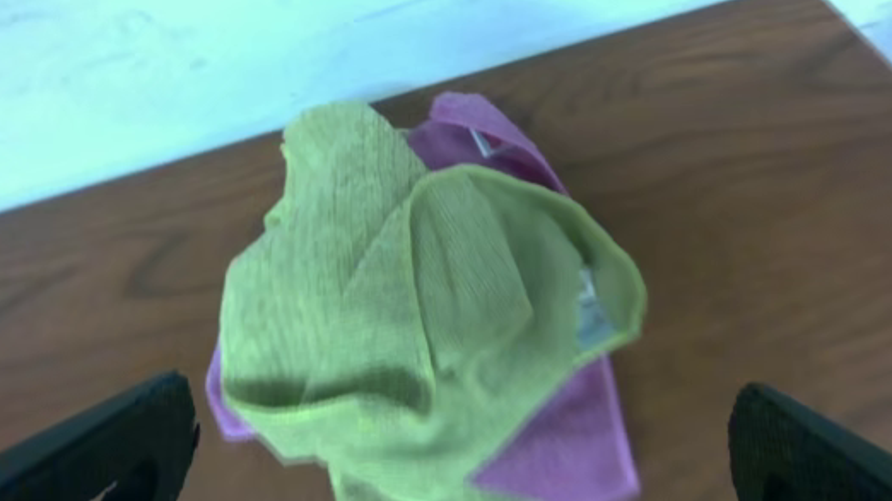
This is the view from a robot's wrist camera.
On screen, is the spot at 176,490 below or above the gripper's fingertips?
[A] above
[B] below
B
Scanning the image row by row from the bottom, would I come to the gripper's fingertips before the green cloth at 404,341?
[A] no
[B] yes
B
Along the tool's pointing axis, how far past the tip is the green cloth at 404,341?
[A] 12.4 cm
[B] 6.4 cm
A
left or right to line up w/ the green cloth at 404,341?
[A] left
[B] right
A
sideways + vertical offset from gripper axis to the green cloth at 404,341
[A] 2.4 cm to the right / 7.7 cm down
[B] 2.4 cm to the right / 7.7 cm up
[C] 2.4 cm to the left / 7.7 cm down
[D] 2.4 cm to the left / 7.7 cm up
C
